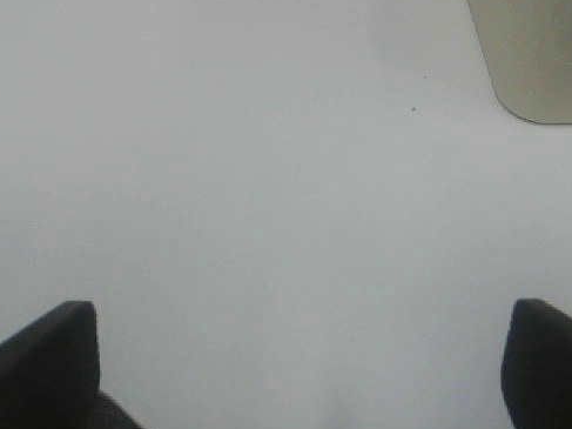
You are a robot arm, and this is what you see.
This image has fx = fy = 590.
**ok so the point at x=153, y=280 and the point at x=181, y=116, which one is further away from the camera in this shot**
point at x=181, y=116

**What distance is the point at x=220, y=51 from the camera at (centimeters)?**
44.2

**which is deeper the point at x=112, y=399 or the point at x=533, y=155**
point at x=533, y=155

**Roughly how far is the point at x=471, y=5 from the point at x=112, y=399 in the actual scene (centimeters)?**
38.3

**Tell me the distance between the point at x=551, y=135 and the point at x=533, y=155. I need it in centimeters.**
2.3

**I need to know which of the point at x=471, y=5 and the point at x=551, y=135 is farther from the camera.**
point at x=471, y=5

